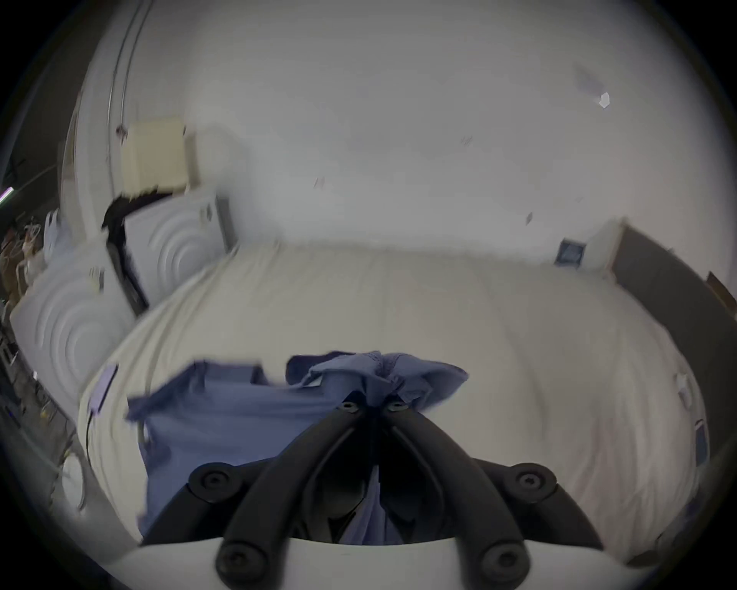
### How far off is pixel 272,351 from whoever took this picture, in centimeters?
About 41.4 centimeters.

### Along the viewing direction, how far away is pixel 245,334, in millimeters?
450 millimeters from the camera.

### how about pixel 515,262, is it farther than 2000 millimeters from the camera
no

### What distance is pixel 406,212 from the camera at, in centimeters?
90.7 centimeters or so.

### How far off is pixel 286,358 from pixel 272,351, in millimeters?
I'd say 40 millimeters.

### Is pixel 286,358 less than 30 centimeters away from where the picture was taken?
no

